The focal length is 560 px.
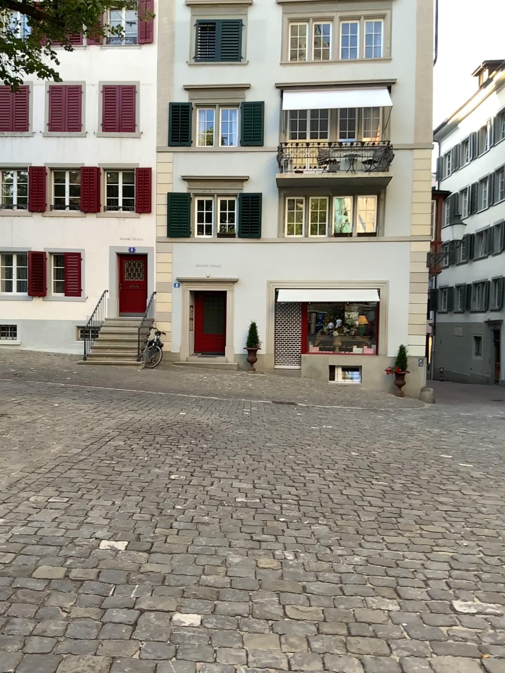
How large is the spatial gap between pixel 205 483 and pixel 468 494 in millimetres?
2220

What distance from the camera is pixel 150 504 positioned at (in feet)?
12.8

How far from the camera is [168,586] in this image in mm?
2750

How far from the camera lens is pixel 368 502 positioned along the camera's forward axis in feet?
14.3

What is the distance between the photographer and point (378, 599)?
9.02ft

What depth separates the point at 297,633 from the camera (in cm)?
237

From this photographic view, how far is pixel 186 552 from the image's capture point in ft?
10.4

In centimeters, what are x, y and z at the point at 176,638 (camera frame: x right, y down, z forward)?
(-31, 127, 229)

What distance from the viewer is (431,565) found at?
321 cm

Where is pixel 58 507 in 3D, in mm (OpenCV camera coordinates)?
(-1285, 1184, 3721)

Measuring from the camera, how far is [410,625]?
253cm

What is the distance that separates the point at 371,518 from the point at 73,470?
234cm

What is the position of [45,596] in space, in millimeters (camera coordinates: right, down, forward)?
(-954, 1235, 2586)

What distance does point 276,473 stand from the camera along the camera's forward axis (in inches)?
195
